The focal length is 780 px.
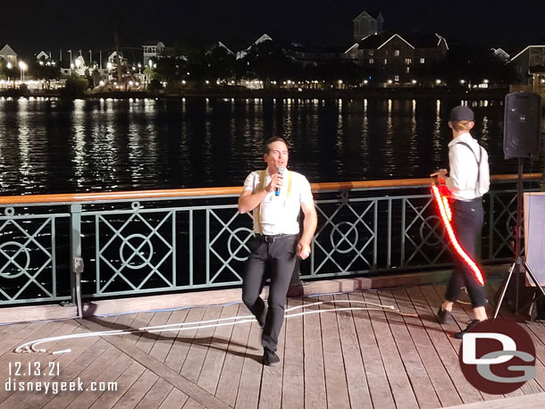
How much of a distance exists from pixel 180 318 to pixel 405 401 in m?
2.64

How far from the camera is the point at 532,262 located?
7293 mm

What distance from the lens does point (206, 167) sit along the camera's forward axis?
3753 centimetres

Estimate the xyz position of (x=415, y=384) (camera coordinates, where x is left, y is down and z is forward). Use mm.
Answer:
(-1064, 1336, 5812)

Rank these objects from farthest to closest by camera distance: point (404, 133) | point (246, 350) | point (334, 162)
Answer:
point (404, 133), point (334, 162), point (246, 350)

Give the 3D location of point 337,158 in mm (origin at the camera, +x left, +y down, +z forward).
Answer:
(-3486, -2476, 42156)

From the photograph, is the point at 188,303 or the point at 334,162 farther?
the point at 334,162

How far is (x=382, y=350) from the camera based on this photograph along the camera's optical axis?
6.54 m

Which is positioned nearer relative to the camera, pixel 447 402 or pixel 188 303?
pixel 447 402

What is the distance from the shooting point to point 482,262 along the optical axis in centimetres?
978

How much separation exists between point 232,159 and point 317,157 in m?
4.85

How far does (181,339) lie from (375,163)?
110 feet

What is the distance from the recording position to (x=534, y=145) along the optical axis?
7.15 meters

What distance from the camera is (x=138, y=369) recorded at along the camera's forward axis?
607 cm

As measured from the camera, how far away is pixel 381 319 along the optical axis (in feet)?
24.3

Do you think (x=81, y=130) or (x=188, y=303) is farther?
(x=81, y=130)

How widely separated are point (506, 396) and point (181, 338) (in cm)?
276

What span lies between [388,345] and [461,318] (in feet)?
3.60

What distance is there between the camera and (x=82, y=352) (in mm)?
6438

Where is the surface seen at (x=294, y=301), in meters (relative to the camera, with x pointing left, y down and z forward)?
(-0.22, 0.99, 8.00)

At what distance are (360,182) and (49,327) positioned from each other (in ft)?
11.9

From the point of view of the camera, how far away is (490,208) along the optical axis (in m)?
9.14

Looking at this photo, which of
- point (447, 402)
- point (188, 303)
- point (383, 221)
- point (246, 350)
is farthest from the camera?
point (383, 221)
